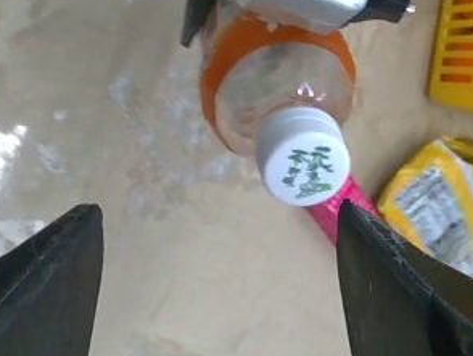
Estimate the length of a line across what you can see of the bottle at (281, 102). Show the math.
Physical span ≈ 5.8 cm
Edge pixels: (201, 99), (349, 106)
Apparent span = sqrt((349 - 201)^2 + (106 - 99)^2) = 148 px
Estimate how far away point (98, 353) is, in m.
0.45
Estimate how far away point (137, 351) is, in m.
0.47
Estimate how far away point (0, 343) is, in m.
0.08
